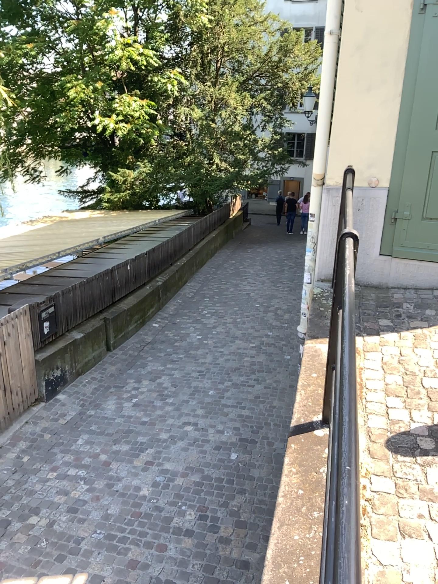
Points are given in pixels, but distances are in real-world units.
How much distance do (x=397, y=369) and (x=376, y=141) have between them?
70.3 inches

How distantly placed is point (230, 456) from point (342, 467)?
167 inches

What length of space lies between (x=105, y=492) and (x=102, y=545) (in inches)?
24.5

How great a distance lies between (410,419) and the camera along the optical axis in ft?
7.75

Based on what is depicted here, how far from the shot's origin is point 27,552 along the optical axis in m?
3.66

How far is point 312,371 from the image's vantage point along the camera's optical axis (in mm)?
2514

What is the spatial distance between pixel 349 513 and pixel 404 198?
11.0 ft

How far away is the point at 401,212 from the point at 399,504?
2392 mm

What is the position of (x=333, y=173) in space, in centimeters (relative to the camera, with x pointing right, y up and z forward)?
(88, 91, 381)

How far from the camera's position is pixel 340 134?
3699 mm

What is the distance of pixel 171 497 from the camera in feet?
14.0

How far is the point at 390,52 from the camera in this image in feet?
11.3

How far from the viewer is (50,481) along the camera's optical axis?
4480 millimetres

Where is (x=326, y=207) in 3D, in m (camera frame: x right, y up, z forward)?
(0.87, 0.68, 4.00)

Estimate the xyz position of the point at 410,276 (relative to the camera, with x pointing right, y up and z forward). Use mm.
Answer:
(1474, 110, 3775)

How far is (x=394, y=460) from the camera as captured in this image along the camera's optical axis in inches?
83.0

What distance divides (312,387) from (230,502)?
2.24 m

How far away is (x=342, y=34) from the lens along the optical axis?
3504 millimetres
